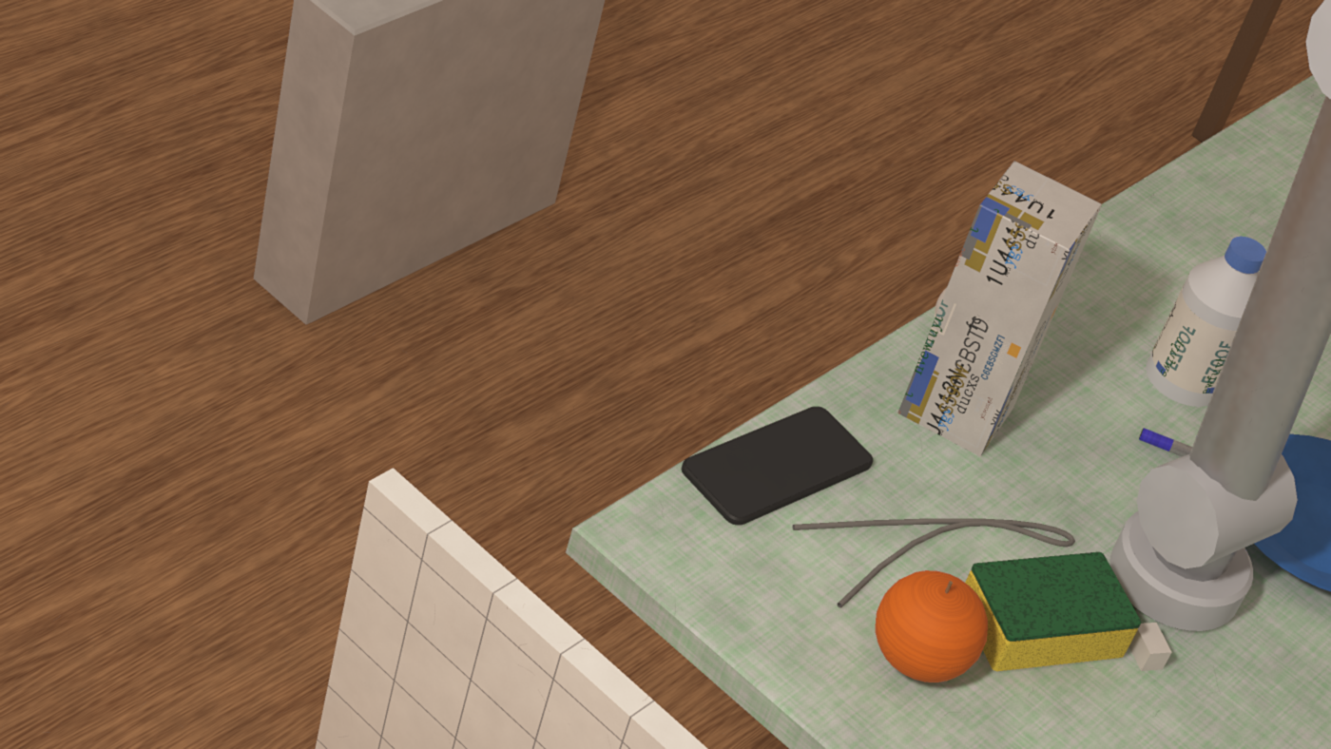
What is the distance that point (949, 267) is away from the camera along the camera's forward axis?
3.572 m

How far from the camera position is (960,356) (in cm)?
188.9

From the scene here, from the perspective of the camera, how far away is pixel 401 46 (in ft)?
9.730

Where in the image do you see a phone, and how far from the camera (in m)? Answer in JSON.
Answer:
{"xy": [777, 465], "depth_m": 1.864}

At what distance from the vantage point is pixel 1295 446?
2.000 metres

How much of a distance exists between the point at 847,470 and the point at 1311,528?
14.93 inches

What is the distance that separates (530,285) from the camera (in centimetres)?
334.3

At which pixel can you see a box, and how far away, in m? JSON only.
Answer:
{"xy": [998, 306], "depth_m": 1.847}

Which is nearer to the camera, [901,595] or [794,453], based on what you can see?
[901,595]

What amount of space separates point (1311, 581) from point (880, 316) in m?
1.604

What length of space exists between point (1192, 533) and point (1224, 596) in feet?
0.234

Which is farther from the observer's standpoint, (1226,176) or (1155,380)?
(1226,176)

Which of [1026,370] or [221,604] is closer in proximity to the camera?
[1026,370]

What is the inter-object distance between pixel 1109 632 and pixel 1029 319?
0.238 metres

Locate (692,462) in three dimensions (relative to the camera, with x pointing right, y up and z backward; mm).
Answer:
(20, -65, -1846)

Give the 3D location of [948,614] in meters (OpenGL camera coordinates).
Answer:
(0.193, -0.164, -1.704)

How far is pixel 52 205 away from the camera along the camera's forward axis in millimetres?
3249

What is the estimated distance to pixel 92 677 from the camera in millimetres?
2712

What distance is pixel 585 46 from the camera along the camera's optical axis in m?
3.279
